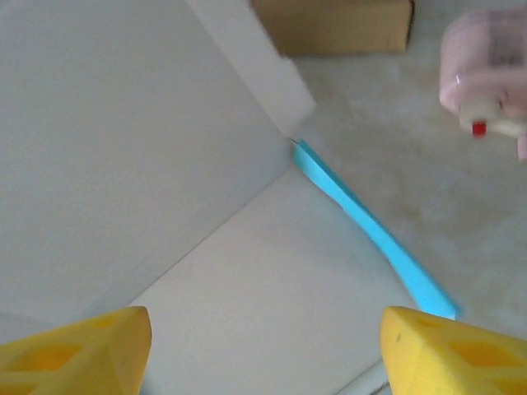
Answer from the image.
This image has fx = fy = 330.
Input: Horizontal direction for moving the box at column 302, row 26 to the pink toy at column 483, row 51? (left/right)
Output: right
Input: Which vertical image direction gets the gripper lined up with the pink toy at column 483, row 51?
Output: up
